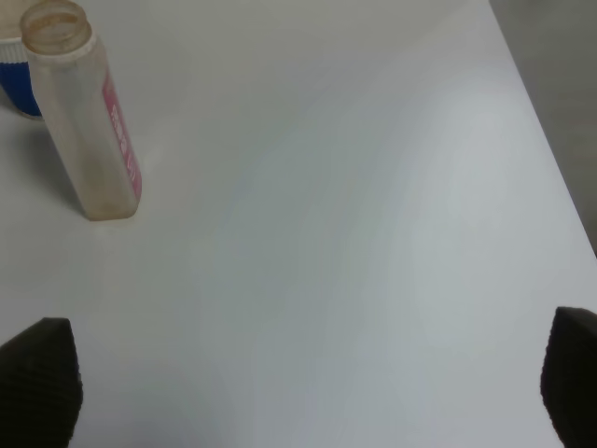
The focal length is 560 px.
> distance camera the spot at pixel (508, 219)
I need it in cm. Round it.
43 cm.
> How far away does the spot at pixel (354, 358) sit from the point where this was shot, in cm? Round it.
36 cm.
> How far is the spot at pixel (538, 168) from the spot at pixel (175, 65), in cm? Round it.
33 cm.
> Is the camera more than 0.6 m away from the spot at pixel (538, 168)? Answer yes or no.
No.
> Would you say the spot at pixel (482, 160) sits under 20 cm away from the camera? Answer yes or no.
No.
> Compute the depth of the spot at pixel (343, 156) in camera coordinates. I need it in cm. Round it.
46 cm.
